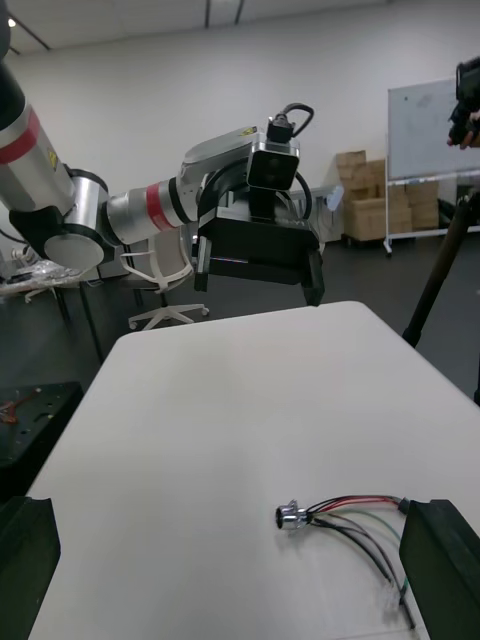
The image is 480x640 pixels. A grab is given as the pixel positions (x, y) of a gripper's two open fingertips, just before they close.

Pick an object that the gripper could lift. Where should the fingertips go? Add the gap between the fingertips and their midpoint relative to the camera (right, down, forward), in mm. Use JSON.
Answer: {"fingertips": [[292, 539], [301, 505]], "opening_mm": 52, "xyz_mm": [76, 242, 471]}

